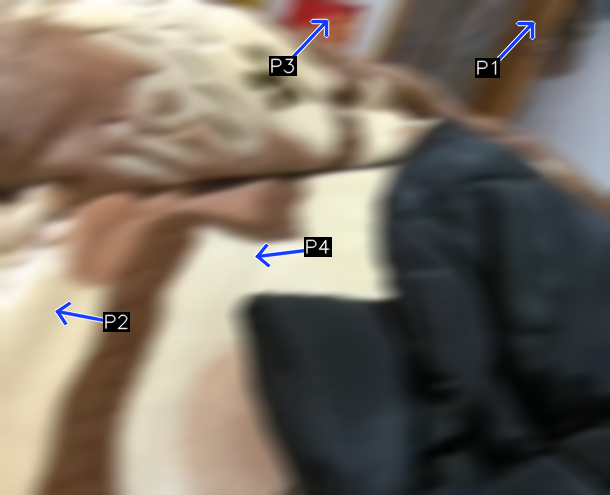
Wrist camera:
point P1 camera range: 1925 millimeters
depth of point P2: 342 millimeters
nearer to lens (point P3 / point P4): Point P4
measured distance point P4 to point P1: 2318 millimeters
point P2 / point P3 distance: 2398 millimeters
